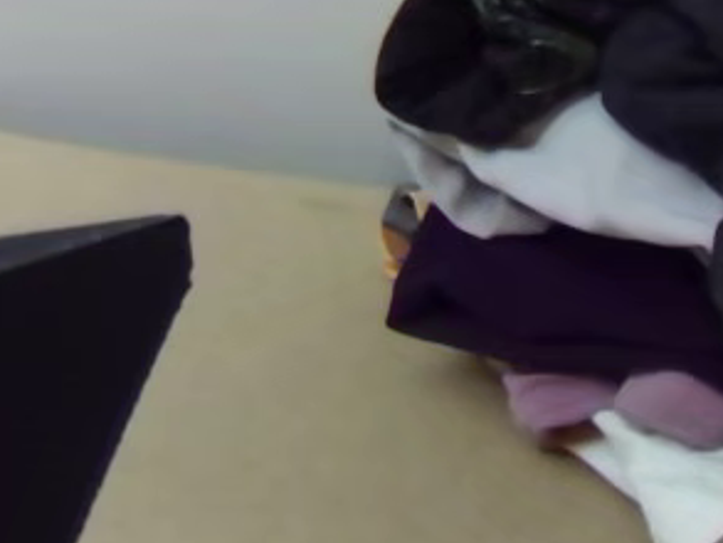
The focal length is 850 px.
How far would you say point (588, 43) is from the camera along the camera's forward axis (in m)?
0.289

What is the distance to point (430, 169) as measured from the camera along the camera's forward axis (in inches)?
13.51

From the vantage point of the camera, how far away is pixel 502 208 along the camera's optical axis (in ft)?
1.052

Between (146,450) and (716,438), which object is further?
(146,450)

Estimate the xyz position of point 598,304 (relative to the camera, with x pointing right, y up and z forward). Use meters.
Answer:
(0.081, -0.014, 0.287)

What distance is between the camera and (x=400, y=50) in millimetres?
304

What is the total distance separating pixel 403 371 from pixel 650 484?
0.467 feet

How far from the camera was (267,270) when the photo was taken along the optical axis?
1.485 feet

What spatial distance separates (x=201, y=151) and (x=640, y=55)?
0.429 meters

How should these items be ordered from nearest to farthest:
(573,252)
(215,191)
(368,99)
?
(573,252) < (215,191) < (368,99)

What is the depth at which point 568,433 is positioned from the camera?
32.0 centimetres

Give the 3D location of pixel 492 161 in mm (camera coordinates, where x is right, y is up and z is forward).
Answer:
(48, 40, 305)

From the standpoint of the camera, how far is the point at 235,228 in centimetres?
49.2

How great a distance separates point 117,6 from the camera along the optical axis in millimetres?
582

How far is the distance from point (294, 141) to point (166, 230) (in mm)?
528

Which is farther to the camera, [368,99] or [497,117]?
[368,99]

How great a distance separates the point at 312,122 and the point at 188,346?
28.2 centimetres

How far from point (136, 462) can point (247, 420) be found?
51 millimetres

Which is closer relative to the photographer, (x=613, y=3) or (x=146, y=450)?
(x=613, y=3)

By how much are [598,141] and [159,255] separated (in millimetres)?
203

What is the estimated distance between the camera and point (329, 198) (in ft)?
1.795

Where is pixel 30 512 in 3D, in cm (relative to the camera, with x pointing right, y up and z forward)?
(-3.3, -2.6, 8.0)

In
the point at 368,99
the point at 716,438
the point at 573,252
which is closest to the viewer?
the point at 716,438
